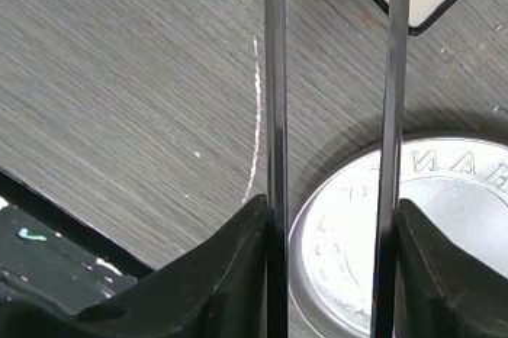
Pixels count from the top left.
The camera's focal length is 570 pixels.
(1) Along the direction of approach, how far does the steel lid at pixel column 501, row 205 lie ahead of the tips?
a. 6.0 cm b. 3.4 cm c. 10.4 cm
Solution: a
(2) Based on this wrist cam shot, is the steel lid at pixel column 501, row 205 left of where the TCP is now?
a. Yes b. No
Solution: b
